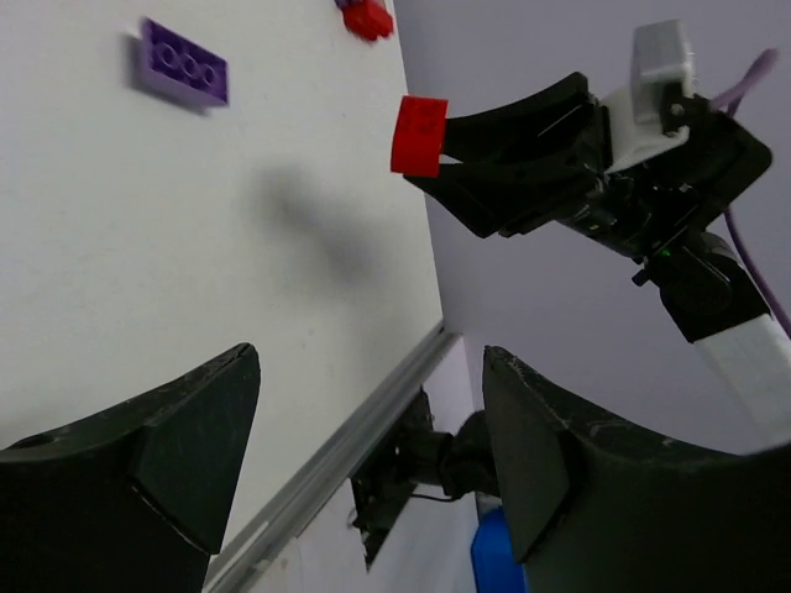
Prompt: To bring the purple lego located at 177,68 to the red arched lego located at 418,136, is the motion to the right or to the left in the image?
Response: right

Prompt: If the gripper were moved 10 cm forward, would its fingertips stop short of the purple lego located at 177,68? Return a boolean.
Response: true

